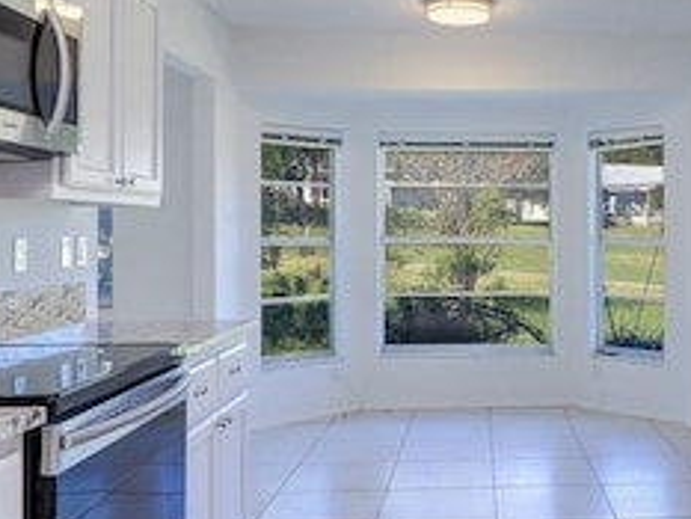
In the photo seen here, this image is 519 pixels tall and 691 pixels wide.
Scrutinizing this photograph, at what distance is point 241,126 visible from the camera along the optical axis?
525 centimetres

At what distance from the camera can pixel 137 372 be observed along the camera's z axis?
222cm

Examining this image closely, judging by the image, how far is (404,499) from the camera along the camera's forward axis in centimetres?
392

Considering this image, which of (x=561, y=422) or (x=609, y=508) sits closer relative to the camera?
(x=609, y=508)

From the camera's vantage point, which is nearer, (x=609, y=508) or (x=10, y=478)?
(x=10, y=478)

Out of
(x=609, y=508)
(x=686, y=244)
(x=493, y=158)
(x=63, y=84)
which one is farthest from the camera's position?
(x=493, y=158)

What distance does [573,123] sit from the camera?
5.51 meters

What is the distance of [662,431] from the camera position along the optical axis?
4.77 m

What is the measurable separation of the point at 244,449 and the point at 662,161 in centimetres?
327

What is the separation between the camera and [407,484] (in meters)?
4.13

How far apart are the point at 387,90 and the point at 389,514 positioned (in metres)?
2.44

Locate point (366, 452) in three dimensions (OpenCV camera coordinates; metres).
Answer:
(0.15, 1.06, 4.77)

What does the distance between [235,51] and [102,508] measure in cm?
346

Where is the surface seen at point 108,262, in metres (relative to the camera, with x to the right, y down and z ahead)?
(-1.29, 0.00, 5.27)

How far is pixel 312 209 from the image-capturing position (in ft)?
18.8

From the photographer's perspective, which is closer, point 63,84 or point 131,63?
point 63,84

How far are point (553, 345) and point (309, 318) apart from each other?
166cm

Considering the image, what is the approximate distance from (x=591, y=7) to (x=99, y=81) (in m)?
2.31

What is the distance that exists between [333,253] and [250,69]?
1.38 m

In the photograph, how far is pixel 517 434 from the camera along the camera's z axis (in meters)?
4.95

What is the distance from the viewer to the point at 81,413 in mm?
1939

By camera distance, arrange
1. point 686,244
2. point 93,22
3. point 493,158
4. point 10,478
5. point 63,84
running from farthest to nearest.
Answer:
point 493,158, point 686,244, point 93,22, point 63,84, point 10,478

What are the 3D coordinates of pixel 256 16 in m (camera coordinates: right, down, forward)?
(-0.43, -1.28, 4.55)
